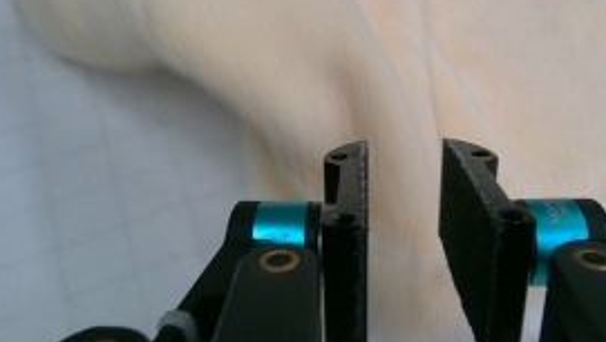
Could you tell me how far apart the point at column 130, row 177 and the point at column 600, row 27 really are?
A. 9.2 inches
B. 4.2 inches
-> A
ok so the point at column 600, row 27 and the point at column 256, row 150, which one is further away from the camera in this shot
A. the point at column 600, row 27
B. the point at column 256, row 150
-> A
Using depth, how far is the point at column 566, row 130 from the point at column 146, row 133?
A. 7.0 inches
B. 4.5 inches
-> A
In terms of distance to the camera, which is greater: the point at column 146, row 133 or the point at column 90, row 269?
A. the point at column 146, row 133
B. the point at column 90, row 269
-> A
